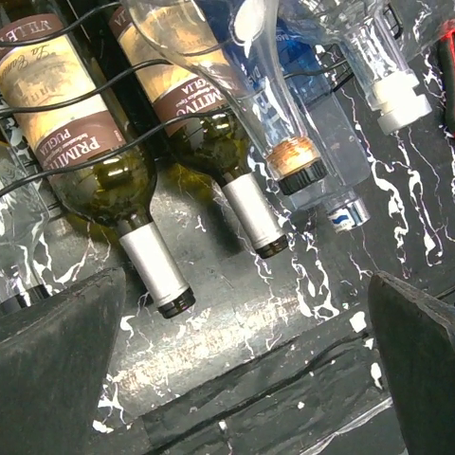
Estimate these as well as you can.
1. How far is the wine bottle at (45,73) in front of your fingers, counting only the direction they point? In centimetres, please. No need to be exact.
About 17 centimeters.
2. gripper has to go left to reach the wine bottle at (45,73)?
Yes.
